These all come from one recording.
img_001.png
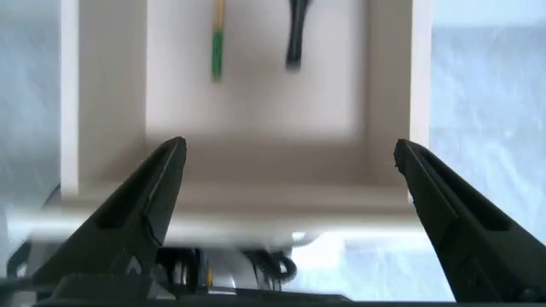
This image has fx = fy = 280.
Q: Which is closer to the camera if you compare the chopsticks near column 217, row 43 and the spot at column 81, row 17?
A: The spot at column 81, row 17 is nearer.
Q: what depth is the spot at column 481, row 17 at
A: It's roughly 739 mm from the lens.
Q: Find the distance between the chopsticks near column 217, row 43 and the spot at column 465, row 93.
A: Just about 710 mm.
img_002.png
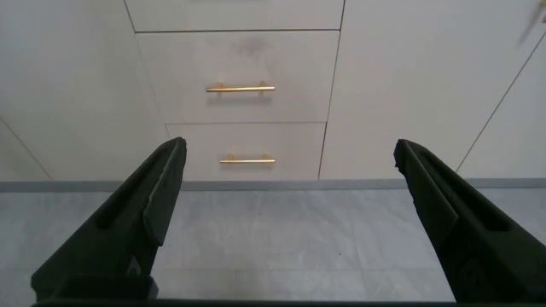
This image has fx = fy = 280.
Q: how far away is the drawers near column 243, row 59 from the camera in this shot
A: The camera is 593 mm from the drawers near column 243, row 59.
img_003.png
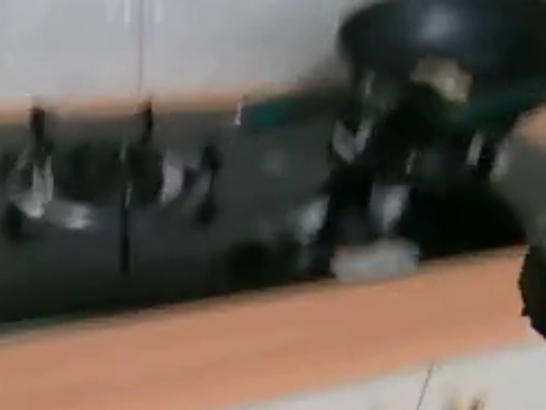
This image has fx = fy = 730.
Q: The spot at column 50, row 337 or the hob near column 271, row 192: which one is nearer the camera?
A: The spot at column 50, row 337.
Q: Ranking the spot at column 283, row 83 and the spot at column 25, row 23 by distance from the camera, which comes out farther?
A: The spot at column 283, row 83 is farther.
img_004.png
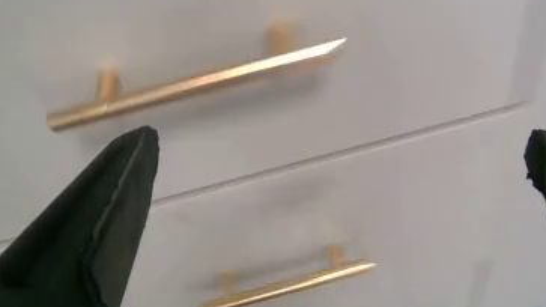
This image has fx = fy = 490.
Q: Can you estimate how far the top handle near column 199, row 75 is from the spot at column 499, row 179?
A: approx 290 mm
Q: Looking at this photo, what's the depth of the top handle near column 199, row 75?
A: Maybe 265 mm.
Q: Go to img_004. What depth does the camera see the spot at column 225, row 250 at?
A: Estimated at 406 mm.
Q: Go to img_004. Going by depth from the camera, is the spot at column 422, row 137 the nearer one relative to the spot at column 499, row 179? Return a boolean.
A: True
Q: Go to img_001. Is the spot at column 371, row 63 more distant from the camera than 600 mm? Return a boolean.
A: False
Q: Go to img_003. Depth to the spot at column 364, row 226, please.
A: Around 656 mm.
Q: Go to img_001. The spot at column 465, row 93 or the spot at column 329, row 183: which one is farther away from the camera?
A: the spot at column 465, row 93
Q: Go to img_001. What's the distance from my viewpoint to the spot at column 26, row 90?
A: About 823 mm.
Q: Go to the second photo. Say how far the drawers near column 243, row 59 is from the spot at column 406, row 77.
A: Best guess: 378 mm.
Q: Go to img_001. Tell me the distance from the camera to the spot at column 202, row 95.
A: About 411 mm from the camera.
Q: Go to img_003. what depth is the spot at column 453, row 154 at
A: The spot at column 453, row 154 sits about 706 mm away.
